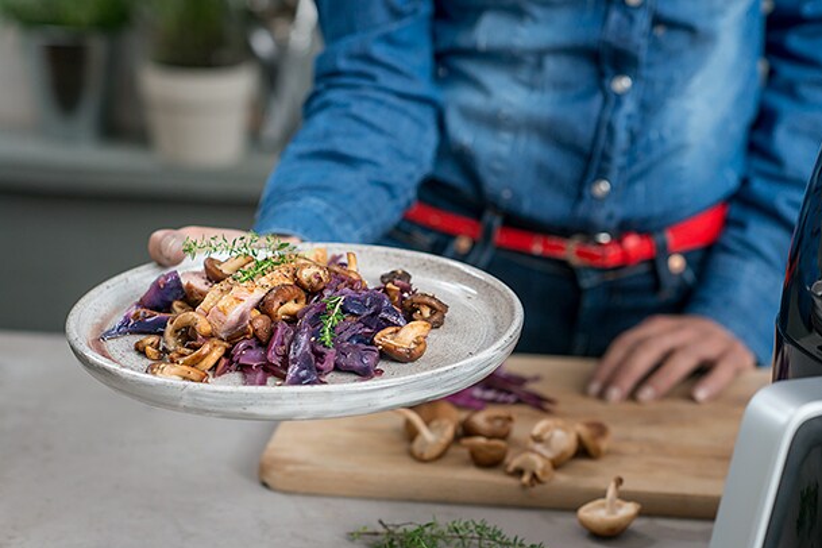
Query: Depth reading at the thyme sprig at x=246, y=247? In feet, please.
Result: 4.1 ft or so.
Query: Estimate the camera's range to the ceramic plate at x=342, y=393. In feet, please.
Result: About 3.5 ft from the camera.
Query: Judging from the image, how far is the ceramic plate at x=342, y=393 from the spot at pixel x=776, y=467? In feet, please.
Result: I'd say 0.8 ft.
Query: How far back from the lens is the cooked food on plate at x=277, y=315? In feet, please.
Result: 3.9 ft or so.
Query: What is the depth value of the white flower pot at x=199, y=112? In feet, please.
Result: Maybe 8.6 ft.
